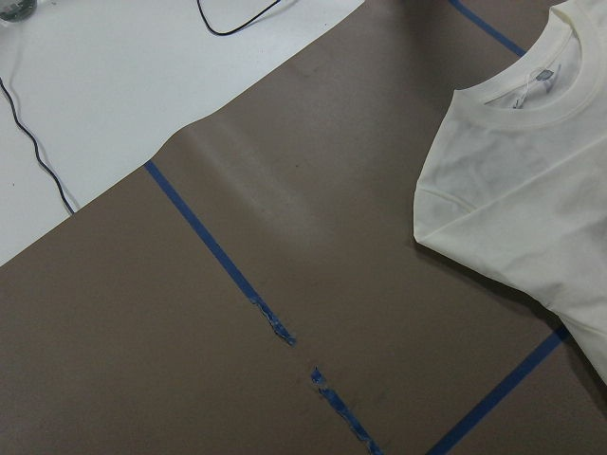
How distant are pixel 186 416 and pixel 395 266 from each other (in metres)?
0.233

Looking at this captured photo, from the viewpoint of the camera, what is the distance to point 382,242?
1.406 ft

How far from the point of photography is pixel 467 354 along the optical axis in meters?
0.385

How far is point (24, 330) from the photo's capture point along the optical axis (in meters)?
0.431

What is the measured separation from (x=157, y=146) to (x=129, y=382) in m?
0.335

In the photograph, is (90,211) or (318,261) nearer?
(318,261)

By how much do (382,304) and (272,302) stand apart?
10.3cm

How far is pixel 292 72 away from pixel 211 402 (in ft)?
1.185

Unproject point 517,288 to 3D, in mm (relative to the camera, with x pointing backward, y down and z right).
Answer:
(-390, 52, 188)

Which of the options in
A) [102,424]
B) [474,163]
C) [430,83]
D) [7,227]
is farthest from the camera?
[7,227]

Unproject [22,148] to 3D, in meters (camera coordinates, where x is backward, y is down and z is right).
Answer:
(-0.636, -0.118, -0.408)

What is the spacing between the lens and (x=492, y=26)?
1.663 feet

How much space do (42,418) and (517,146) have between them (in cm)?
52.6

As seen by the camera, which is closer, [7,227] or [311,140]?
[311,140]

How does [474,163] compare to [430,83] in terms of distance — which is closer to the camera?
[474,163]

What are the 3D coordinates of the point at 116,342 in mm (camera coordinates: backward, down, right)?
(-418, 107, -178)

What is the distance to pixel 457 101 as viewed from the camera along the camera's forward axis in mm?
473

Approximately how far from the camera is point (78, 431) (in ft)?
1.289

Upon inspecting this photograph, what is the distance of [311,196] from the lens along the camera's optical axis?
0.452 metres

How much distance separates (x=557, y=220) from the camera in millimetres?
418

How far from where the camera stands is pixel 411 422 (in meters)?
0.371

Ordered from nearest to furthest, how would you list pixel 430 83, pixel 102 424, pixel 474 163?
pixel 102 424 < pixel 474 163 < pixel 430 83

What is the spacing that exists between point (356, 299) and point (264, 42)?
1.457 feet
